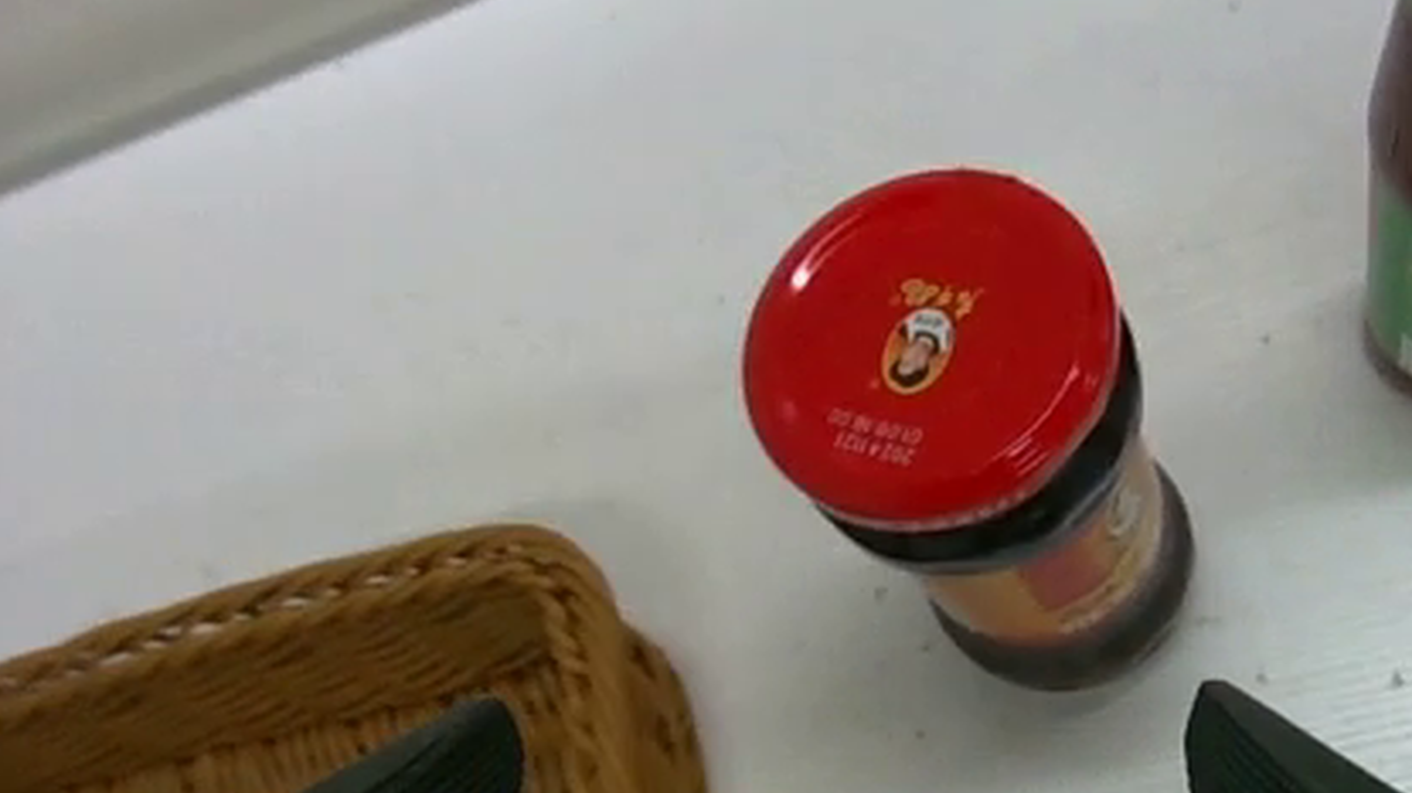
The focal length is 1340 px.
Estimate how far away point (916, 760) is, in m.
0.343
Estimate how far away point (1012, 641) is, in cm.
29.7
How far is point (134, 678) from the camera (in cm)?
36.1
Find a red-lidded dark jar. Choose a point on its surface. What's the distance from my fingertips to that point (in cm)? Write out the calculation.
Where the fingertips would meet: at (849, 723), depth ≈ 14.9 cm
Red-lidded dark jar: at (944, 386), depth ≈ 22.2 cm
Ahead = object depth - fingertip depth = 22.2 - 14.9 = 7.3 cm
Right of the fingertips ≈ 1.3 cm
Down from the fingertips ≈ -4.6 cm
Distance = √(ahead² + right² + down²) = √(7.3² + 1.3² + (-4.6)²) = 8.7 cm
